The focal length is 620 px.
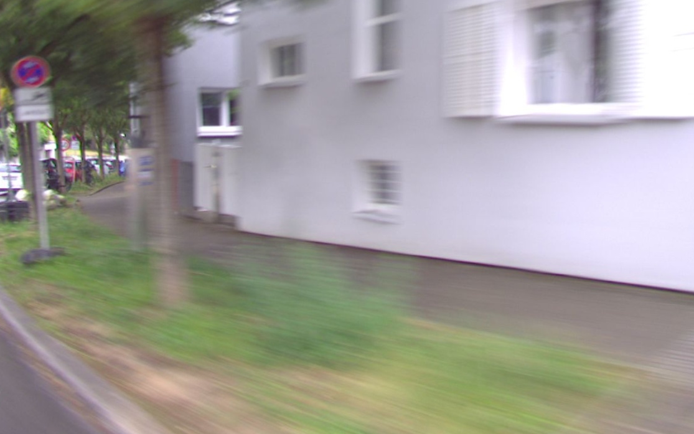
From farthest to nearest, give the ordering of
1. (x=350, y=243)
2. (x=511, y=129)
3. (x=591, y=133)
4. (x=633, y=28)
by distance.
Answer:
(x=350, y=243) > (x=511, y=129) > (x=591, y=133) > (x=633, y=28)

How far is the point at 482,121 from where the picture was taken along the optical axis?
6791 mm

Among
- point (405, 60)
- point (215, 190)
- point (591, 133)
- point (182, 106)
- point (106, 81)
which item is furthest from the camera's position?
point (182, 106)

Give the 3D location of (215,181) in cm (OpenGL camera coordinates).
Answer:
(-269, 73, -1306)

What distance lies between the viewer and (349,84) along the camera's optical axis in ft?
28.4

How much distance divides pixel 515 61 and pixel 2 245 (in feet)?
32.0

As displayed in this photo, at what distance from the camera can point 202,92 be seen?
648 inches

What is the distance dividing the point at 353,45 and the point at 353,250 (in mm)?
2793

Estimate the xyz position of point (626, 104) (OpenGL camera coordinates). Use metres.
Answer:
(2.64, 1.02, -5.58)

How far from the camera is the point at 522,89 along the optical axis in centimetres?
654

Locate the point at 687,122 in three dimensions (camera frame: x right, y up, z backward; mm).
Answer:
(2887, 763, -4988)

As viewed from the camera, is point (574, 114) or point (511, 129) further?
point (511, 129)

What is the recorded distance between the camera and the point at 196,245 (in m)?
10.9

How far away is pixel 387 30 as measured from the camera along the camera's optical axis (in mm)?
8575

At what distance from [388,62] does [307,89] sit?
1509 millimetres

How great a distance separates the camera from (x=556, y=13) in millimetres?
6191

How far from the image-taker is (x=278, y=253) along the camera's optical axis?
9548 millimetres

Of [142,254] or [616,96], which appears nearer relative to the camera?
[616,96]

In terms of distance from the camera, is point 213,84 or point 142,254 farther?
point 213,84

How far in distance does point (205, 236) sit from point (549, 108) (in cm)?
750

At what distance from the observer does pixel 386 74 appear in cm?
826

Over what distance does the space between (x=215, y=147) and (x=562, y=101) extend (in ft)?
31.2

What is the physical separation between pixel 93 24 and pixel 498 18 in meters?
7.17
